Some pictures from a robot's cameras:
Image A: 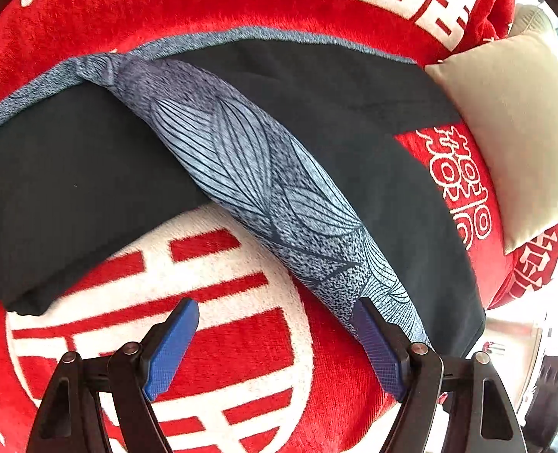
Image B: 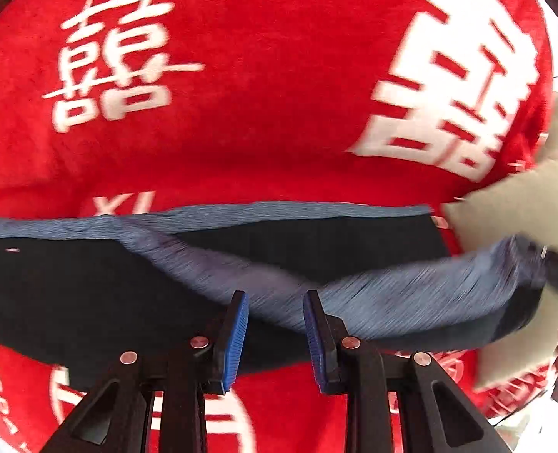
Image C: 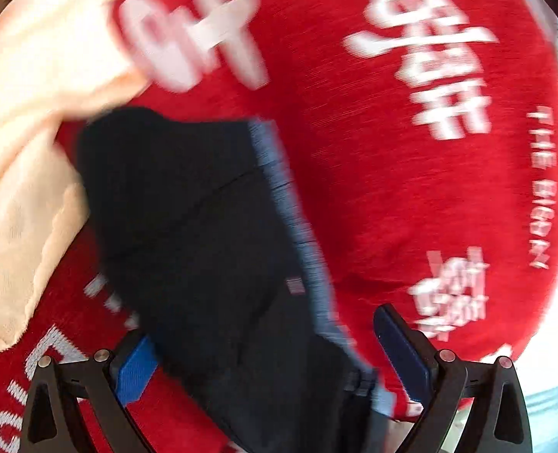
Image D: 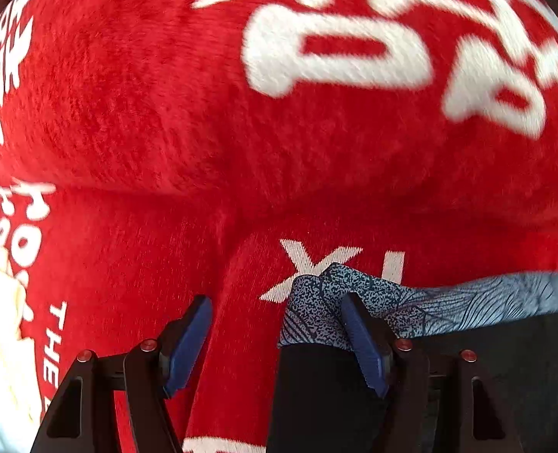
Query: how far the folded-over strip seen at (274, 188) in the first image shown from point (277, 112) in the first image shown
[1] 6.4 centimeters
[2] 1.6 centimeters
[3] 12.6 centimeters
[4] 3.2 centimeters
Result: 1
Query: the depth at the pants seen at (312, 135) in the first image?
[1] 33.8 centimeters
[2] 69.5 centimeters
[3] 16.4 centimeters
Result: 3
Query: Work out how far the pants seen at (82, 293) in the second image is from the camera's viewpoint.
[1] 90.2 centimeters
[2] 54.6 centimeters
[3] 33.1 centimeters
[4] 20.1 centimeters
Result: 4
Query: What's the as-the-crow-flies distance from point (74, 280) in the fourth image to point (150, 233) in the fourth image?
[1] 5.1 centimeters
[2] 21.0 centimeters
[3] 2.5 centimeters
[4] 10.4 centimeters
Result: 4
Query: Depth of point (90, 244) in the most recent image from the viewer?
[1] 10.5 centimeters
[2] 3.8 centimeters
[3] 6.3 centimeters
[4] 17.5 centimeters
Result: 4
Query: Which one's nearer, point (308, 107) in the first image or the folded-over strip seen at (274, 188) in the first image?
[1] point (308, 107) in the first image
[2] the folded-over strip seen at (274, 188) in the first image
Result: 2
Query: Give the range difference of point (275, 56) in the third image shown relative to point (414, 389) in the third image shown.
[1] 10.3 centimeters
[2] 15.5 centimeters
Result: 2
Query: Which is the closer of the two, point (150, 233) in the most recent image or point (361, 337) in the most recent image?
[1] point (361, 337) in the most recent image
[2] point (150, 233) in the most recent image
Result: 1
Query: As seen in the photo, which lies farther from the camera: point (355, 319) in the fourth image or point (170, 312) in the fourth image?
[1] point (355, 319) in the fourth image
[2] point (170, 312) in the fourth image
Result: 2
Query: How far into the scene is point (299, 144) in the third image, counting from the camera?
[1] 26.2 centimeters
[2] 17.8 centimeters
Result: 1
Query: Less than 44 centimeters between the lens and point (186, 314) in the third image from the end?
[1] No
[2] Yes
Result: 2
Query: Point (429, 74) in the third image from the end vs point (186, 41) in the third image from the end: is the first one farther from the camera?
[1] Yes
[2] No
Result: 1
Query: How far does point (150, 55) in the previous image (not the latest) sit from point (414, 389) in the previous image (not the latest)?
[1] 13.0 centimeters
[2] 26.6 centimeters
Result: 2
